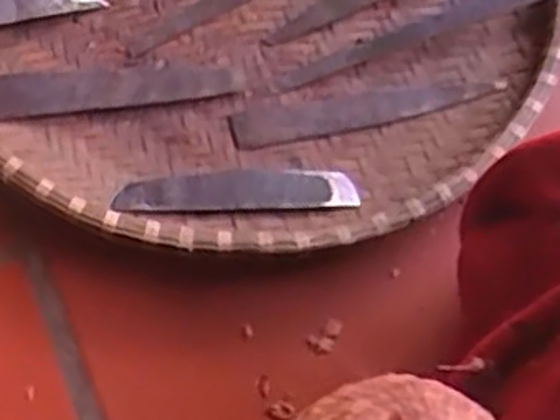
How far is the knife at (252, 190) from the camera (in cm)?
43.6
